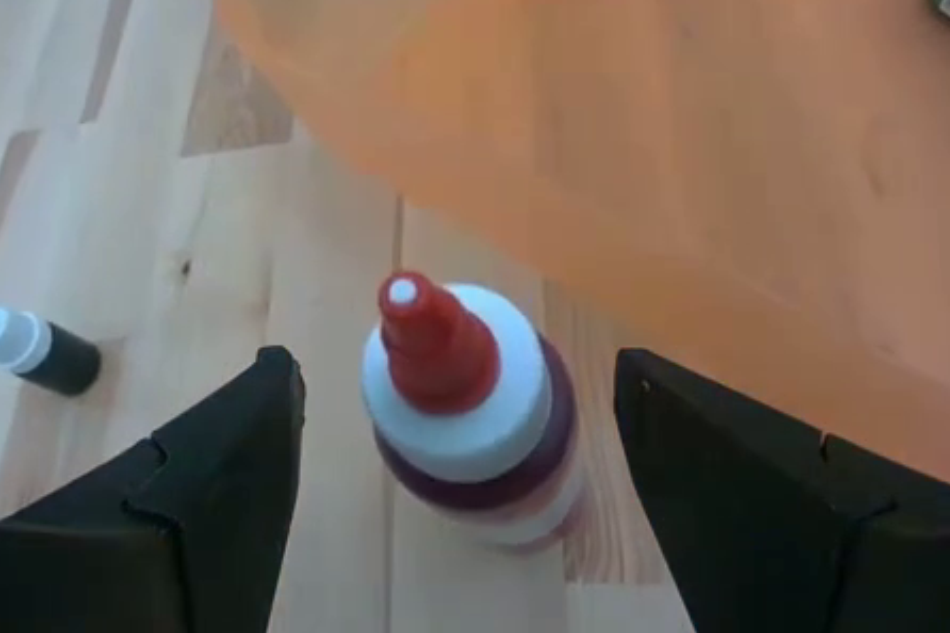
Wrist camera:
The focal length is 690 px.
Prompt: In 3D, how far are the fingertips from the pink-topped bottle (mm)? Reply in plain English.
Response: The distance separating the pink-topped bottle from the fingertips is 18 millimeters.

